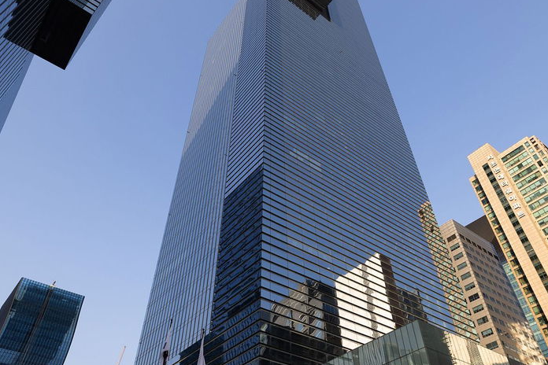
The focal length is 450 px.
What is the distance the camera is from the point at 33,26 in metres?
72.8

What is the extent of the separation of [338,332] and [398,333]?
2301 cm

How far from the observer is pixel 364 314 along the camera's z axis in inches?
2947

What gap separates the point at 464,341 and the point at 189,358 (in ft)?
140

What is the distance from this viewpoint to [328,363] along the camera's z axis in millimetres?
55680

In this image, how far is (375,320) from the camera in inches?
2978

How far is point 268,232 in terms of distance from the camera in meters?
72.8

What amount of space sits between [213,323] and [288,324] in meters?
13.8

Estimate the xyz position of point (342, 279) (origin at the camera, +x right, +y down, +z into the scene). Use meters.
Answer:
(11.78, 16.37, 77.37)

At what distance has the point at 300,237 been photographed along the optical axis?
3025 inches

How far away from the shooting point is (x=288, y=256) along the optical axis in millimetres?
72384

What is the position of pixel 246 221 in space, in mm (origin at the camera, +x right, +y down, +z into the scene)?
(-4490, 6528, 77403)

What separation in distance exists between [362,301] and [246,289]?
68.6 feet

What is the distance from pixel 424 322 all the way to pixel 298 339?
2324cm

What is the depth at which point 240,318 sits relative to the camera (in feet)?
217

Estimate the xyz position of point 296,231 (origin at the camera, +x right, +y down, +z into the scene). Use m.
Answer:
(3.91, 8.23, 76.94)

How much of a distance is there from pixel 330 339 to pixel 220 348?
16189 millimetres

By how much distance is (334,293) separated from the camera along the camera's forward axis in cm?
7404
